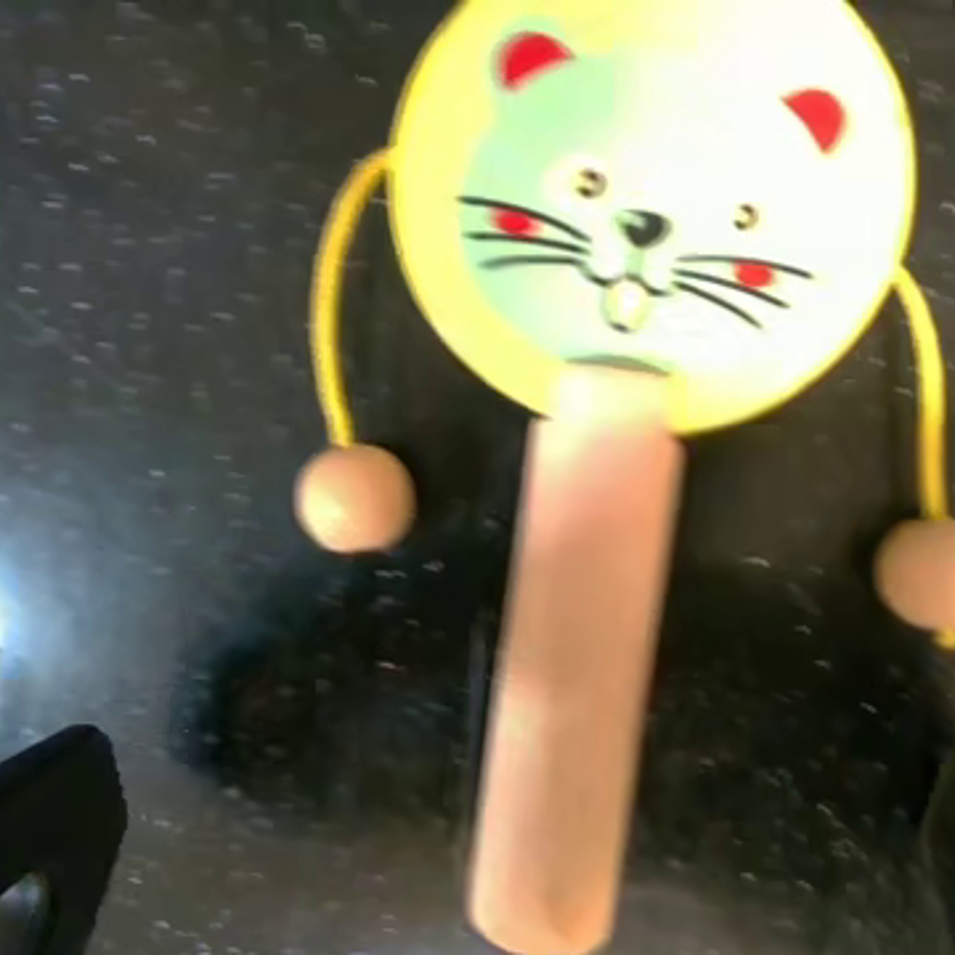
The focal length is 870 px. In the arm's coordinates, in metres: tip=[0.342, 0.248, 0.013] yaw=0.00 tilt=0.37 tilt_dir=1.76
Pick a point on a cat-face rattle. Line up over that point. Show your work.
Cat-face rattle: at (600, 107)
Spot straight below the gripper: (525, 752)
Error right in the picture ≈ 0.007 m
Error up in the picture ≈ 0.065 m
Picture right, in the arm's axes = (cos(yaw), sin(yaw)) = (cos(0.00), sin(0.00)) = (1.000, 0.000)
Picture up, in the arm's axes = (-sin(yaw), cos(yaw)) = (0.000, 1.000)
Move = error right * picture right + error up * picture up = 0.007 * (1.000, 0.000) + 0.065 * (0.000, 1.000) = (0.007, 0.065) m
Goal = tip + move = (0.342, 0.248) + (0.007, 0.065) = (0.349, 0.313) m
Distance to move = sqrt(0.007^2 + 0.065^2) = 0.065 m
Lined up before moving (within 0.02 m)? 0.065 >= 0.02, so no
